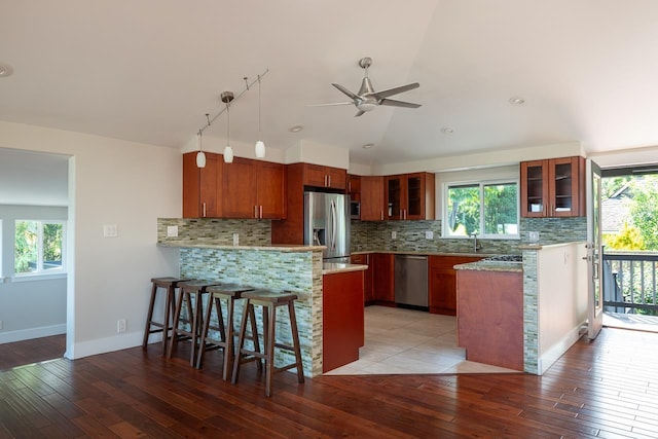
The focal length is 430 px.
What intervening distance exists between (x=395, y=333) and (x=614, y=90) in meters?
3.35

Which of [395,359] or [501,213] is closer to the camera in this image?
[395,359]

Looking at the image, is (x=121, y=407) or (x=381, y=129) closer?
(x=121, y=407)

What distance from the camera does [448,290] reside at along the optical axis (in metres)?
6.06

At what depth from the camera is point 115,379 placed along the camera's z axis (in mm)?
3488

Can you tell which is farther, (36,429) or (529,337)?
(529,337)

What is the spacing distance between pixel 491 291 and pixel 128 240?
12.0 ft

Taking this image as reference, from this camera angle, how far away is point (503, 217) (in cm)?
630

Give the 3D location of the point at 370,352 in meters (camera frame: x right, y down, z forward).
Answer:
(0.41, 1.31, 4.23)

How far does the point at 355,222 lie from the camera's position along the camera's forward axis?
7.21 meters

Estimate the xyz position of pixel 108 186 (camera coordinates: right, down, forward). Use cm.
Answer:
(-223, -33, 434)

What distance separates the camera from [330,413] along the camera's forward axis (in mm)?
2814

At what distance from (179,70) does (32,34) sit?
1.02 metres

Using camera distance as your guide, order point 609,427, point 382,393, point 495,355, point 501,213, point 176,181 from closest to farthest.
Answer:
point 609,427 → point 382,393 → point 495,355 → point 176,181 → point 501,213

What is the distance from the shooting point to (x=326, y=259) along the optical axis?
5754mm

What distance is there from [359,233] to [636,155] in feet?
13.0

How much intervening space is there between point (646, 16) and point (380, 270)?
4.61 meters

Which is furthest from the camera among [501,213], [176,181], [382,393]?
[501,213]

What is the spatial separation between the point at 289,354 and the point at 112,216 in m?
2.31

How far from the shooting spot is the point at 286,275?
372 centimetres

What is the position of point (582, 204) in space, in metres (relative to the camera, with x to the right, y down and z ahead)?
(3.09, -0.19, 5.23)

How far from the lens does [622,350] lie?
4262 mm

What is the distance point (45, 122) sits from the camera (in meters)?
3.85
